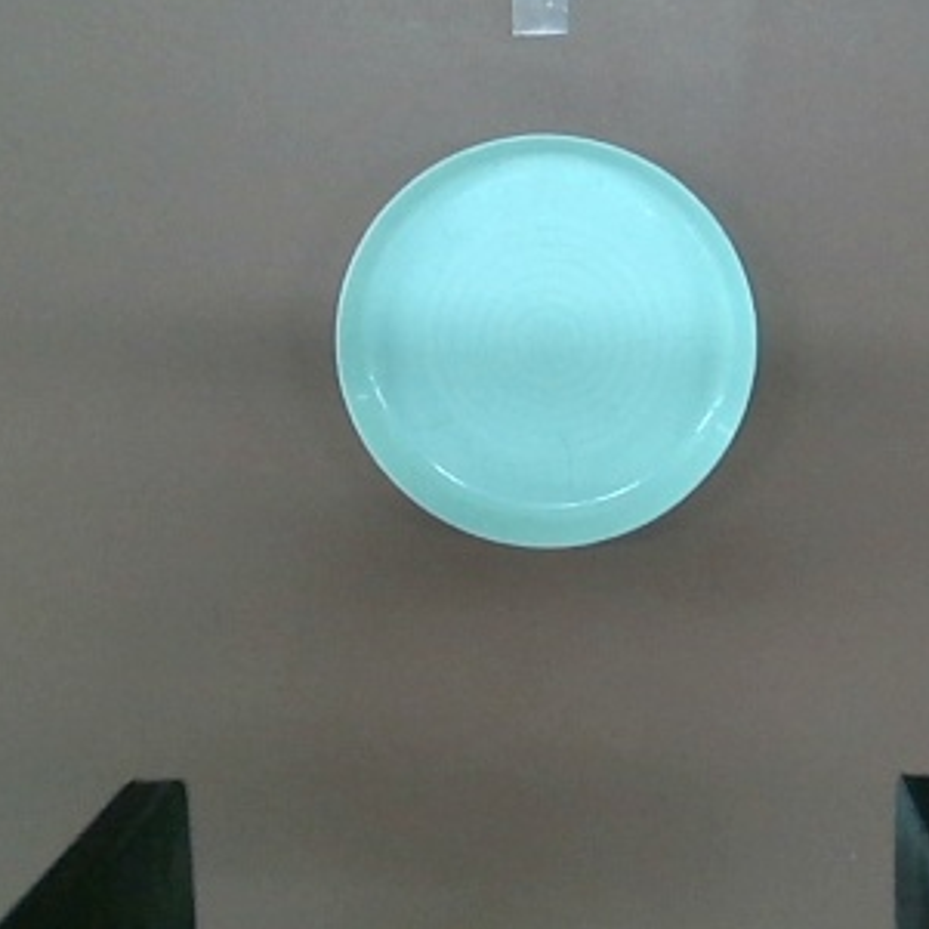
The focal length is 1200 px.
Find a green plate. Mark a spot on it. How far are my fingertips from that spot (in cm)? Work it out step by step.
Where the fingertips would meet: at (545, 805), depth ≈ 16.4 cm
Green plate: at (544, 310), depth ≈ 53.6 cm
Forward = object depth − fingertip depth = 53.6 − 16.4 = 37.2 cm
Right of the fingertips ≈ -2.4 cm
Down from the fingertips ≈ -8.1 cm
Distance = √(forward² + right² + down²) = √(37.2² + (-2.4)² + (-8.1)²) = 38.1 cm
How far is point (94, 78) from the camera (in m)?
0.51
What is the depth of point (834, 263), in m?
0.54
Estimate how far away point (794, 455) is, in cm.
55.5
